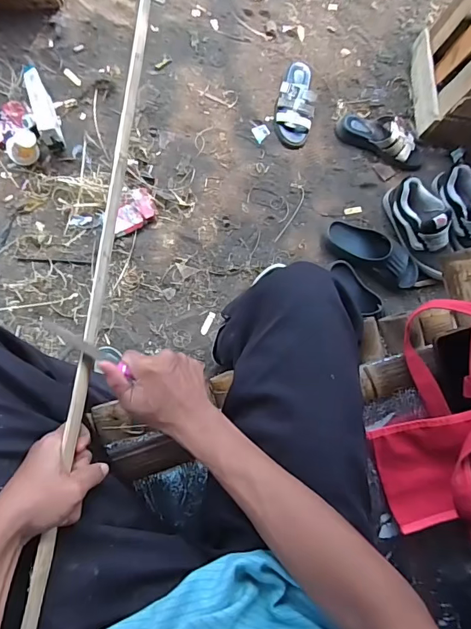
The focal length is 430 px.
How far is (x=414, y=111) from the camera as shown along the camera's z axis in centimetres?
122.9

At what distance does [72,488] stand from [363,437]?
0.30 meters

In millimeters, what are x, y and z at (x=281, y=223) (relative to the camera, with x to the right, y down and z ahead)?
(119, -233, 1118)

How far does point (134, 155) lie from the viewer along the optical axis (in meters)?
1.10

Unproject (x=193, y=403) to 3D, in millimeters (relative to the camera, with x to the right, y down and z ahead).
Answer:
(-44, 94, 461)

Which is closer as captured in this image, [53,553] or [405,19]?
[53,553]

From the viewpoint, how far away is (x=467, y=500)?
49.0 centimetres

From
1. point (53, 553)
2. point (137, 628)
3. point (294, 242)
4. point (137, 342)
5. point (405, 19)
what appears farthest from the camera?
point (405, 19)

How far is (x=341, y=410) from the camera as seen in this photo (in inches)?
18.30

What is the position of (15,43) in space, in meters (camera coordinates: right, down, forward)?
(-0.561, -0.690, 1.108)

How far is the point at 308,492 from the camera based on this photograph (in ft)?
1.32

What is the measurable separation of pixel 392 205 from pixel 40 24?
1.01m

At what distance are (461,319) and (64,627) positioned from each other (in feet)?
1.89

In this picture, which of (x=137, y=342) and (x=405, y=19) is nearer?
(x=137, y=342)

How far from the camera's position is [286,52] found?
3.990ft

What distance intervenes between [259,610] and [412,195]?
1.01m

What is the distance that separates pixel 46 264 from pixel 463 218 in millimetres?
1032

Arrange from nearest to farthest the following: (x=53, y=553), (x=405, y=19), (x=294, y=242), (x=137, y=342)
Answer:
(x=53, y=553) < (x=137, y=342) < (x=294, y=242) < (x=405, y=19)

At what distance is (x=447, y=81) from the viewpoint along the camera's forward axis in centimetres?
112.7

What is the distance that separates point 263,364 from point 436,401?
0.757 feet

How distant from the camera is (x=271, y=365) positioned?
47.5cm

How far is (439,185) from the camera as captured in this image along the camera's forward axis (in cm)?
113.5

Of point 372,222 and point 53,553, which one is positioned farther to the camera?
point 372,222
